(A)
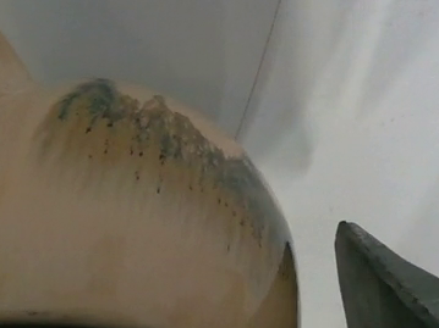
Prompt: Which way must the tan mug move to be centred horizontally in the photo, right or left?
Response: right

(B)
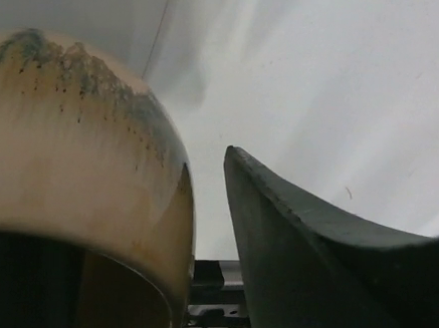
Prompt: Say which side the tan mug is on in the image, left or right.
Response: left

